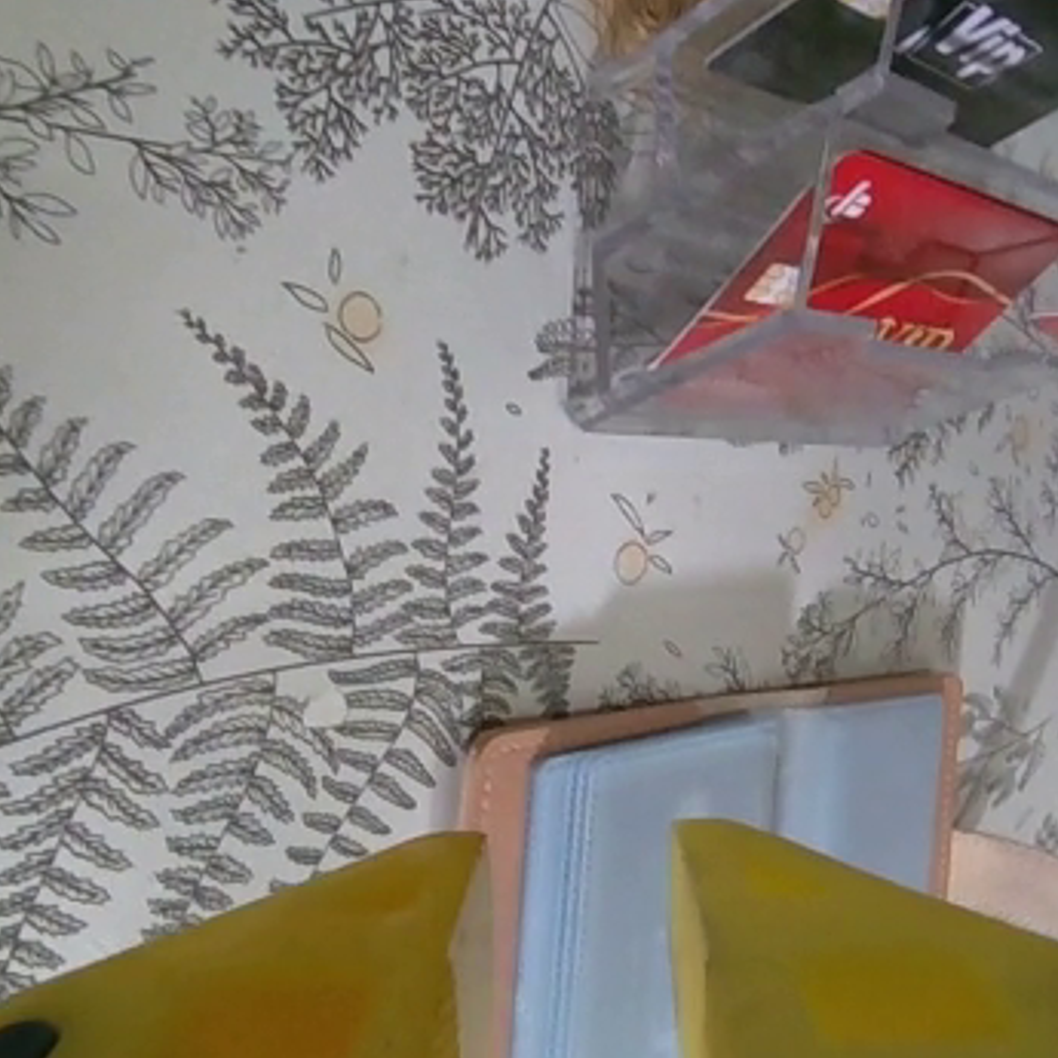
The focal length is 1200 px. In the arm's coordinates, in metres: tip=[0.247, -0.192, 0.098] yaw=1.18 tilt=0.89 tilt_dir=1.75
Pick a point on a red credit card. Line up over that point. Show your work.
Red credit card: pixel (927, 259)
Spot straight below the gripper: (108, 712)
Error right in the image ≈ 0.136 m
Error up in the image ≈ 0.065 m
Image right, in the arm's axes = (cos(yaw), sin(yaw)) = (cos(1.18), sin(1.18)) = (0.381, 0.925)
Image up, in the arm's axes = (-sin(yaw), cos(yaw)) = (-0.925, 0.381)
Move = error right × image right + error up × image up = 0.136 × (0.381, 0.925) + 0.065 × (-0.925, 0.381) = (-0.008, 0.151) m
Goal = tip + move = (0.247, -0.192) + (-0.008, 0.151) = (0.239, -0.041) m
Distance to move = √((-0.008)² + 0.151²) = 0.151 m
Already lined up (within 0.02 m)? 0.151 ≥ 0.02, so no
